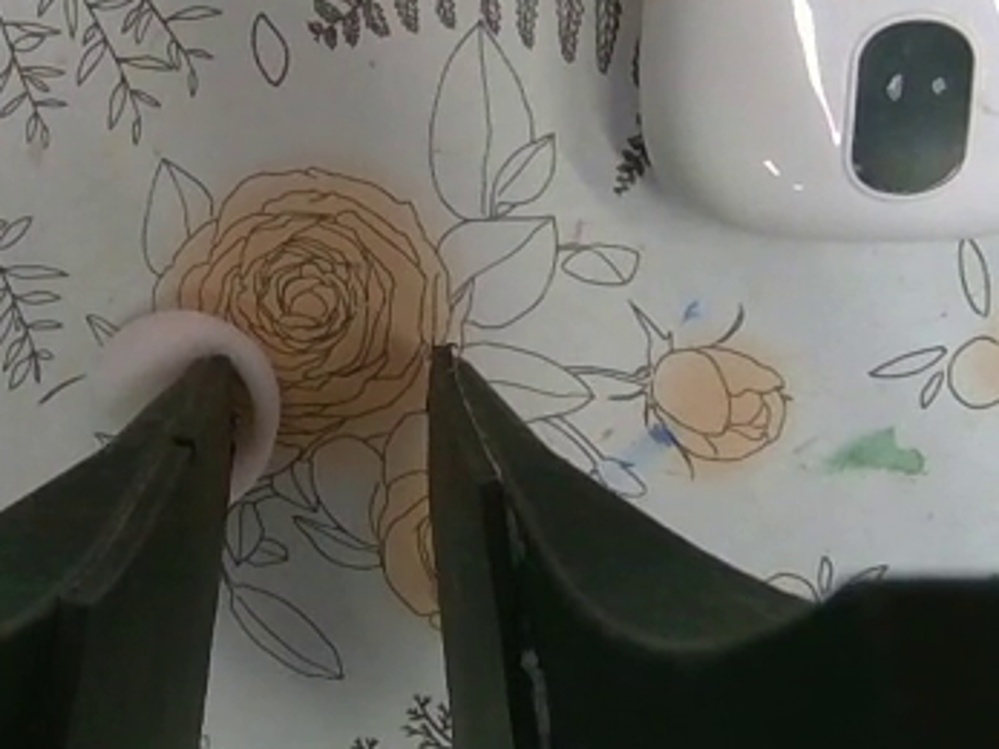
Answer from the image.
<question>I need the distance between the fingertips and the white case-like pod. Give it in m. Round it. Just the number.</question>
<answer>0.08</answer>
